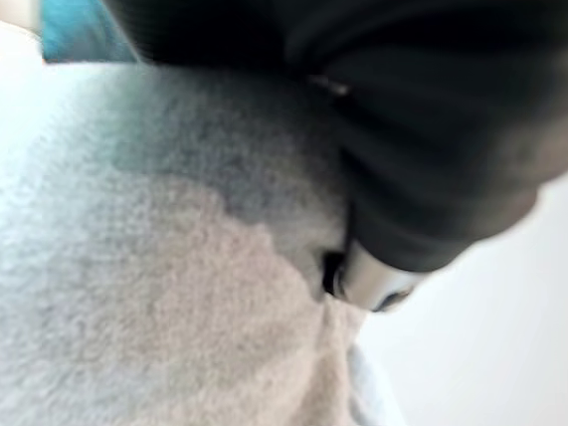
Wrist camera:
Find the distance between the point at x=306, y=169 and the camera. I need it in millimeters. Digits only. 88
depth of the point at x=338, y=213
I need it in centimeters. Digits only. 8.9
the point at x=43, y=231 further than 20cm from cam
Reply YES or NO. NO.
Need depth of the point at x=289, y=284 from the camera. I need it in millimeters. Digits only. 94
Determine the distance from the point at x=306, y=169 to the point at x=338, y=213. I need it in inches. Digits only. 0.6
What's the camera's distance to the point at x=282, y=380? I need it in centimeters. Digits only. 9.6
